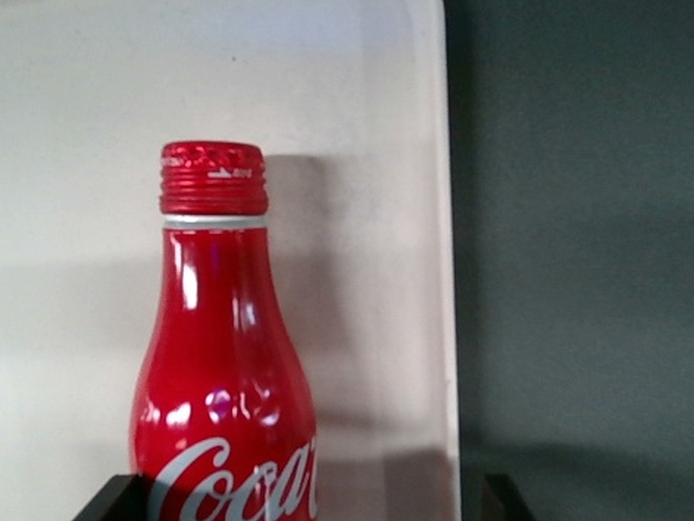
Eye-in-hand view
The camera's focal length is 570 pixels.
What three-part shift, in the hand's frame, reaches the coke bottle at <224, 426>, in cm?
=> 1.8 centimeters to the left, 2.4 centimeters up and 1.8 centimeters back.
